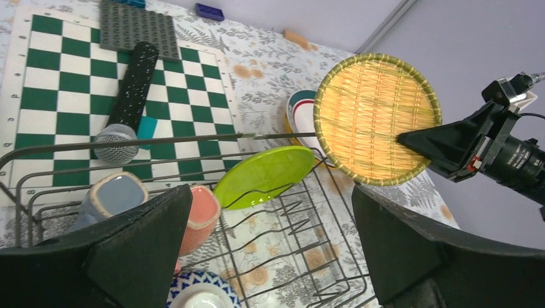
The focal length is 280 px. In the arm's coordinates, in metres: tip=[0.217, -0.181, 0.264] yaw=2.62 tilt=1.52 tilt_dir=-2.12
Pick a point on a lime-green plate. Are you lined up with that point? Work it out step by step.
Lime-green plate: pixel (261, 176)
Going straight down, the gripper lands at: (169, 282)
Error right in the picture: about 0.069 m
Error up in the picture: about 0.117 m
Picture right, in the arm's axes = (cos(yaw), sin(yaw)) = (cos(2.62), sin(2.62)) = (-0.867, 0.498)
Picture up, in the arm's axes = (-sin(yaw), cos(yaw)) = (-0.498, -0.867)
Move = error right * picture right + error up * picture up = 0.069 * (-0.867, 0.498) + 0.117 * (-0.498, -0.867) = (-0.118, -0.067) m
Target = tip + move = (0.217, -0.181) + (-0.118, -0.067) = (0.099, -0.248) m
Length of the move = sqrt((-0.118)^2 + (-0.067)^2) = 0.136 m
Lined up (within 0.02 m)? 0.136 >= 0.02, so no
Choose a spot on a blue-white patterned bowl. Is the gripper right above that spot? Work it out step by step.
Blue-white patterned bowl: pixel (199, 289)
Going straight down, the gripper lands at: (169, 282)
Error right in the picture: about 0.018 m
Error up in the picture: about -0.016 m
Picture right, in the arm's axes = (cos(yaw), sin(yaw)) = (cos(2.62), sin(2.62)) = (-0.867, 0.498)
Picture up, in the arm's axes = (-sin(yaw), cos(yaw)) = (-0.498, -0.867)
Move = error right * picture right + error up * picture up = 0.018 * (-0.867, 0.498) + (-0.016) * (-0.498, -0.867) = (-0.008, 0.023) m
Target = tip + move = (0.217, -0.181) + (-0.008, 0.023) = (0.209, -0.158) m
Length of the move = sqrt((-0.008)^2 + 0.023^2) = 0.024 m
Lined up (within 0.02 m)? 0.024 >= 0.02, so no
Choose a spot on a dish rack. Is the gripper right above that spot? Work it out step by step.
Dish rack: pixel (286, 256)
Going straight down, the gripper lands at: (169, 282)
Error right in the picture: about 0.164 m
Error up in the picture: about 0.056 m
Picture right, in the arm's axes = (cos(yaw), sin(yaw)) = (cos(2.62), sin(2.62)) = (-0.867, 0.498)
Picture up, in the arm's axes = (-sin(yaw), cos(yaw)) = (-0.498, -0.867)
Move = error right * picture right + error up * picture up = 0.164 * (-0.867, 0.498) + 0.056 * (-0.498, -0.867) = (-0.170, 0.033) m
Target = tip + move = (0.217, -0.181) + (-0.170, 0.033) = (0.047, -0.148) m
Length of the move = sqrt((-0.170)^2 + 0.033^2) = 0.173 m
Lined up (within 0.02 m)? 0.173 >= 0.02, so no
